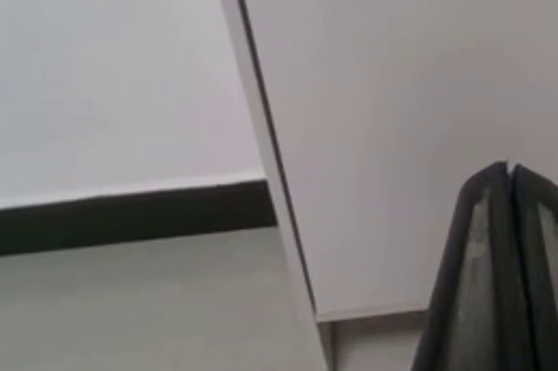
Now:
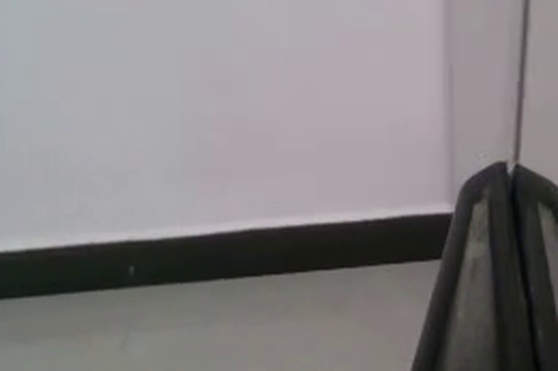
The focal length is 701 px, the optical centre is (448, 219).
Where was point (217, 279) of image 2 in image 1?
[67, 249]
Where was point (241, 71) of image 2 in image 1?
[49, 34]
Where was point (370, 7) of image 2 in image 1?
out of view
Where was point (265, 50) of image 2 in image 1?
[70, 11]
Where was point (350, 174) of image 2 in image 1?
[190, 139]
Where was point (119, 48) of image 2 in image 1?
out of view
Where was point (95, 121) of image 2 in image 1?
out of view
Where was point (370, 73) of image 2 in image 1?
[190, 34]
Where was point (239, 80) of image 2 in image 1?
[48, 43]
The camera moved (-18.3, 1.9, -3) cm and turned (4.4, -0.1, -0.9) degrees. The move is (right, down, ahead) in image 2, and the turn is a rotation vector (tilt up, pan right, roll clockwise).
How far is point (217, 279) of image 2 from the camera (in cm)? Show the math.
Same point in image 1: (67, 249)
Lens distortion: small
With the camera's turn undone = (67, 249) rotated by (-4.4, 0.1, 0.9) degrees = (65, 297)
Disparity in x = 65 − 217 = -152 px
Pixels from centre = 65 − 448 = -383 px
Depth = (focal length × move right − pixels from centre × move ahead) ÷ disparity = (701 × (-18.3) − (-383) × (-3)) ÷ (-152) = (-12828.3 − 1149) ÷ (-152) = -13977.3 ÷ (-152) = 92.0 cm
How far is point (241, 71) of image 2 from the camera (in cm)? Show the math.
Same point in image 1: (49, 34)
Lens distortion: small
With the camera's turn undone = (49, 34) rotated by (-4.4, 0.1, 0.9) degrees = (60, 85)
Disparity in x = 60 − 241 = -181 px
Pixels from centre = 60 − 448 = -388 px
Depth = (focal length × move right − pixels from centre × move ahead) ÷ disparity = (701 × (-18.3) − (-388) × (-3)) ÷ (-181) = (-12828.3 − 1164) ÷ (-181) = -13992.3 ÷ (-181) = 77.3 cm
